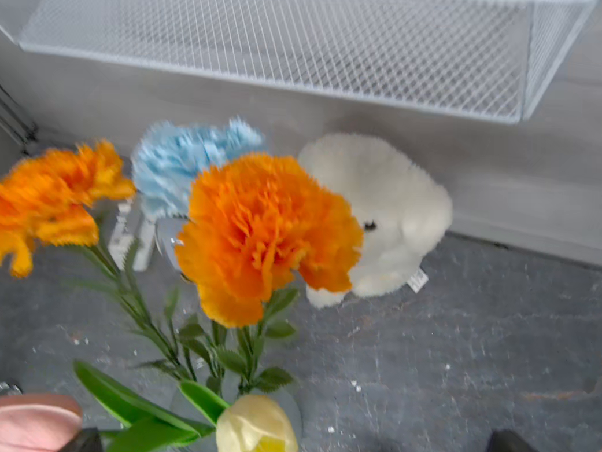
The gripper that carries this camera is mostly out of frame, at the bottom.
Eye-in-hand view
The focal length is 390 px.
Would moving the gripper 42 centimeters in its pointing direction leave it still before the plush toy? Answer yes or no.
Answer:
No
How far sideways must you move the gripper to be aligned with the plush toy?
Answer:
7.9 centimeters right
